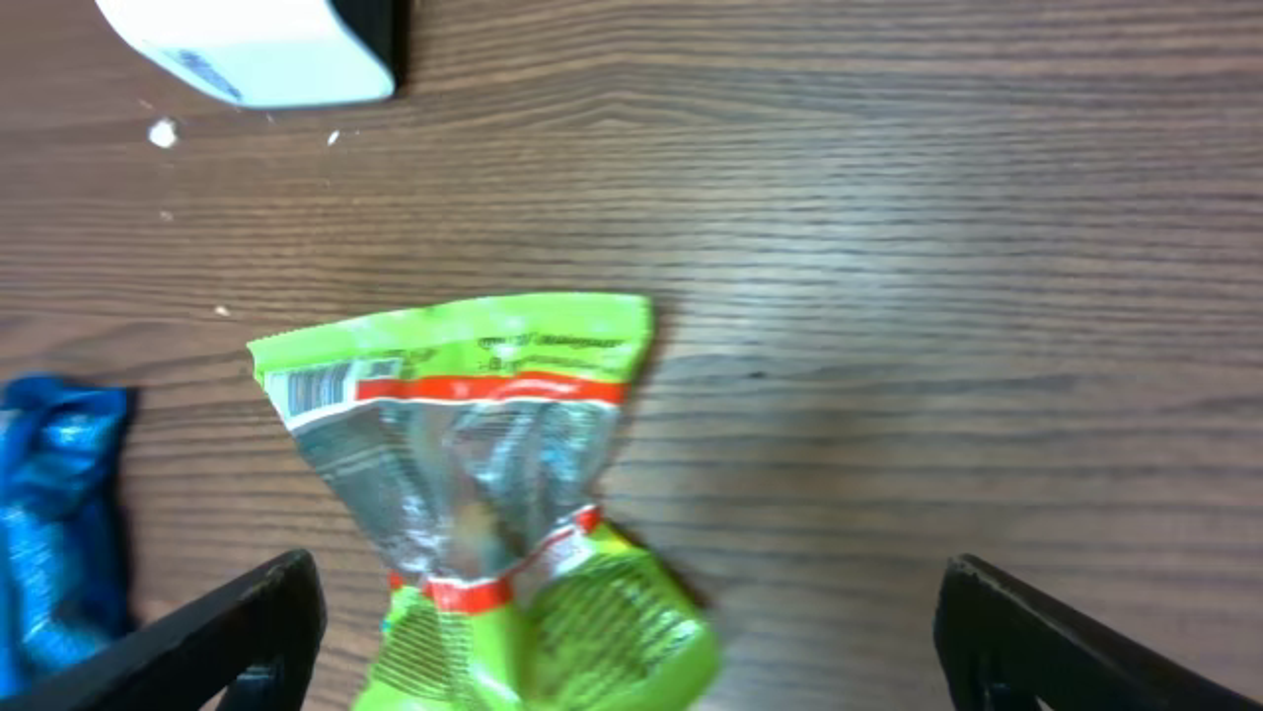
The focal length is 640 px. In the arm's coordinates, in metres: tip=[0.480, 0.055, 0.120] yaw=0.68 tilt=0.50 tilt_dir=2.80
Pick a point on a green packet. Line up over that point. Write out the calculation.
Green packet: at (448, 401)
Where the gripper would land: (729, 453)
Gap right in the picture ≈ -0.101 m
Gap up in the picture ≈ 0.015 m
Picture right, in the arm's axes = (cos(yaw), sin(yaw)) = (cos(0.68), sin(0.68)) = (0.778, 0.629)
Picture up, in the arm's axes = (-sin(yaw), cos(yaw)) = (-0.629, 0.778)
Move = gap right * picture right + gap up * picture up = -0.101 * (0.778, 0.629) + 0.015 * (-0.629, 0.778) = (-0.088, -0.052) m
Target = tip + move = (0.480, 0.055) + (-0.088, -0.052) = (0.392, 0.003) m
Length of the move = sqrt((-0.088)^2 + (-0.052)^2) = 0.102 m
Lined up already (within 0.02 m)? 0.102 >= 0.02, so no
